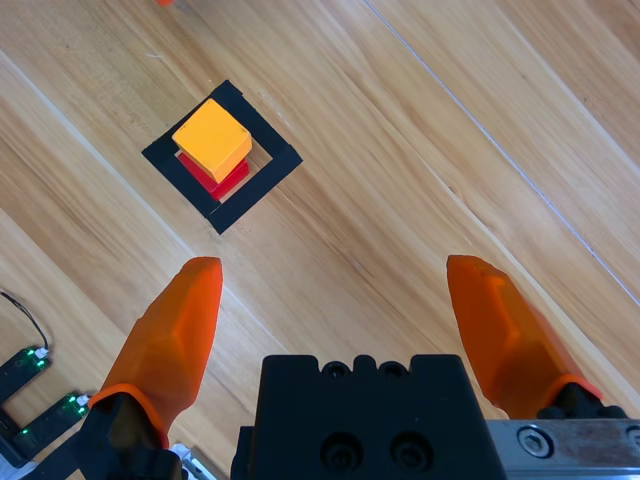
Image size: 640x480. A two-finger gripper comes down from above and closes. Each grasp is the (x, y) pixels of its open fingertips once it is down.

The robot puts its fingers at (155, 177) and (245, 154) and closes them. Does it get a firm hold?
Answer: No

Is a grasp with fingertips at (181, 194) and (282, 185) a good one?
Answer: No

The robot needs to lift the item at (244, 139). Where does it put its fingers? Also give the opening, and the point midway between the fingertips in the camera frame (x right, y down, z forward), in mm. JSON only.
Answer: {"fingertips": [[168, 151], [266, 148]], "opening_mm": 76, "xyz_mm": [-79, -77, 305]}

